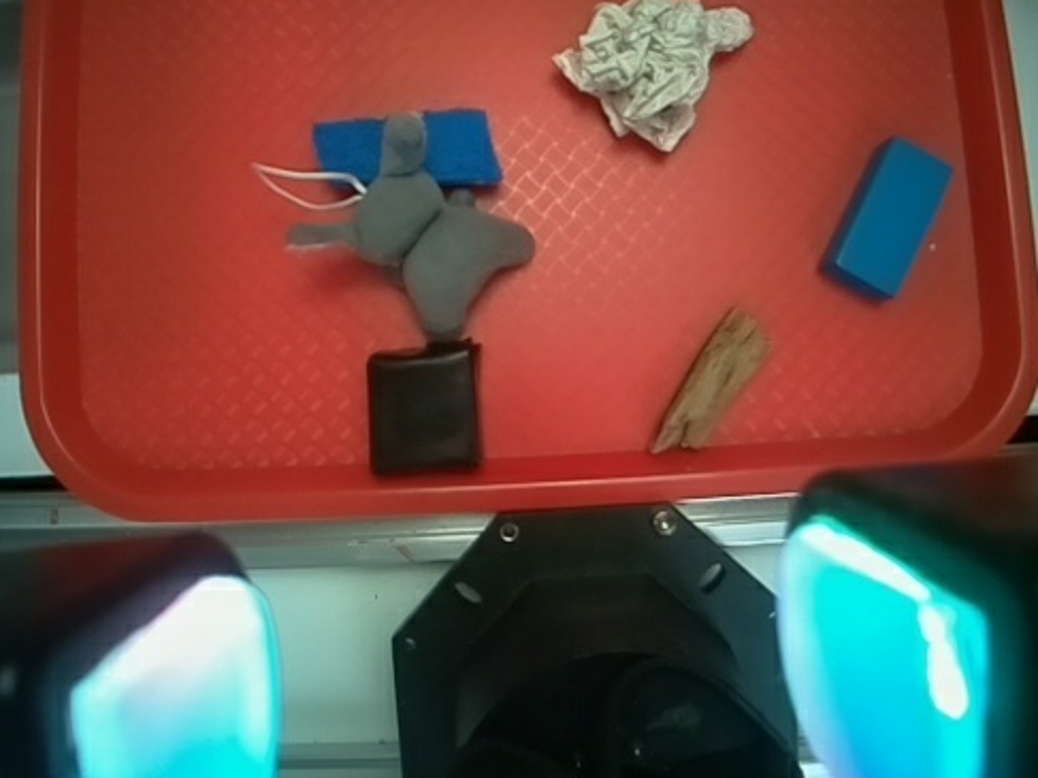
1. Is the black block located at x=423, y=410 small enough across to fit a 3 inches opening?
yes
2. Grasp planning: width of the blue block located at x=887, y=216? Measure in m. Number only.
0.034
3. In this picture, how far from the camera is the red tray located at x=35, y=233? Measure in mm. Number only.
267
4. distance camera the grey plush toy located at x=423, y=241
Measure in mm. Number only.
257
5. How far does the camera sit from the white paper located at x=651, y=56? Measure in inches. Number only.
10.6
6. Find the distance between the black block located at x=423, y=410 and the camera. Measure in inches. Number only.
10.3
